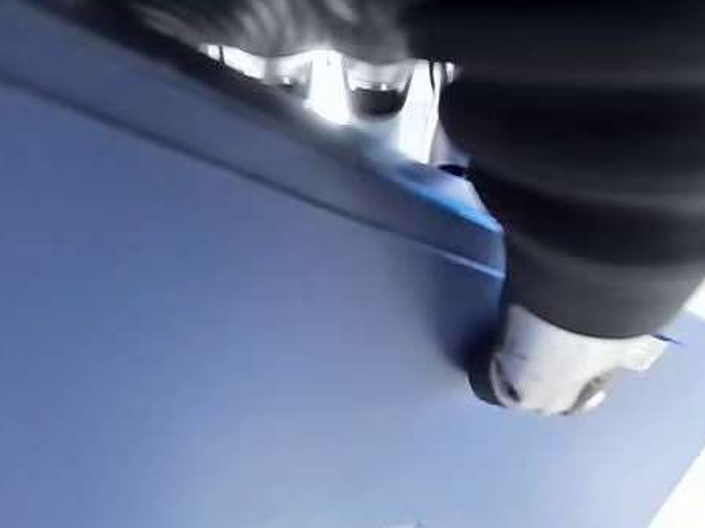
### Let me know whether the spot at (218, 137) is farther from the camera than 3 centimetres.
(A) Yes (B) No
(A)

### how far apart the spot at (150, 231) and the folder near (165, 422)
Use centimetres.
3.1 centimetres.

### Give me the depth of the folder near (165, 422).
(A) 1.6 centimetres (B) 15.8 centimetres (C) 7.4 centimetres (D) 3.4 centimetres
(C)

### How far apart are the spot at (478, 49) and the spot at (91, 500) in real space, point to point?
(A) 12.6 centimetres (B) 27.6 centimetres (C) 8.5 centimetres (D) 18.7 centimetres
(C)

### Give me the depth of the spot at (91, 500).
(A) 18.3 centimetres (B) 11.5 centimetres (C) 29.1 centimetres (D) 7.2 centimetres
(D)

### Depth to the spot at (150, 231), please.
(A) 4.2 centimetres (B) 1.8 centimetres (C) 2.8 centimetres (D) 6.4 centimetres
(D)

